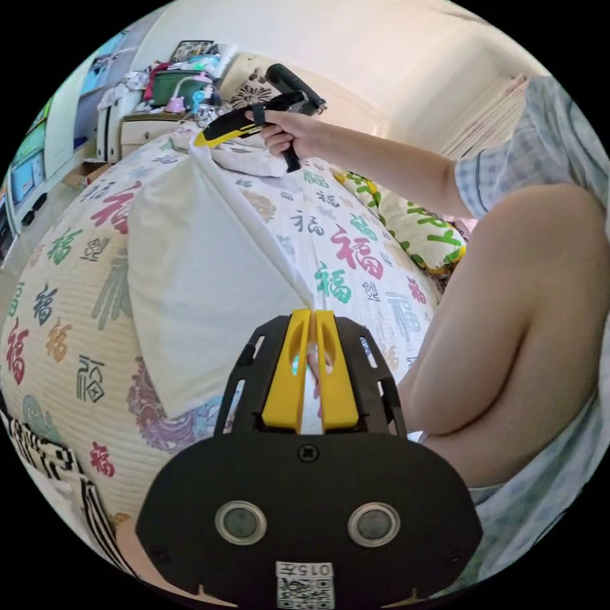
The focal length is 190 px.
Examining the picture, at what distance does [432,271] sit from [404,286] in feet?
1.272

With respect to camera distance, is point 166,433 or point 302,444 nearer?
point 302,444

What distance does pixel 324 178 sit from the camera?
2.866 ft

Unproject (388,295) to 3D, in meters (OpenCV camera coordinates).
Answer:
(0.261, -0.028, 0.551)

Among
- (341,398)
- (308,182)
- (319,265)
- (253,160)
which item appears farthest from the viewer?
(308,182)

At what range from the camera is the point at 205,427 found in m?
0.208

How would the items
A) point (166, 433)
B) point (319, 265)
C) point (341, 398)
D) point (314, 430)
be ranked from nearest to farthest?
point (341, 398)
point (166, 433)
point (314, 430)
point (319, 265)

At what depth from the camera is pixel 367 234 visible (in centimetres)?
72.3

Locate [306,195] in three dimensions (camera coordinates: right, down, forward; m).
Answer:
(0.001, -0.432, 0.669)

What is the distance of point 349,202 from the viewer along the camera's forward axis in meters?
0.835

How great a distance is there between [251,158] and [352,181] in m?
0.637

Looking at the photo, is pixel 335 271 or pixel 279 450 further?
pixel 335 271

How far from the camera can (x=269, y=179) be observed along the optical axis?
622mm

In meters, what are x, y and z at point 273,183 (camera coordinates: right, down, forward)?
(-0.124, -0.456, 0.615)

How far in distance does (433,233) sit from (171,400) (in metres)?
1.142

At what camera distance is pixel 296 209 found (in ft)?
1.903

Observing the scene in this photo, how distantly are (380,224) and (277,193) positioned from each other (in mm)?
582

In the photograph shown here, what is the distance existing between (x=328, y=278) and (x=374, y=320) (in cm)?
16.2

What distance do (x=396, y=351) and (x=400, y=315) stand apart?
0.437 feet

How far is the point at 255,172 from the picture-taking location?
1.920 ft

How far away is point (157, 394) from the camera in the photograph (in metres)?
0.195

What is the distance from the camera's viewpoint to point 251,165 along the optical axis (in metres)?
0.568

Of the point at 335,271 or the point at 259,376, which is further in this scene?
the point at 335,271
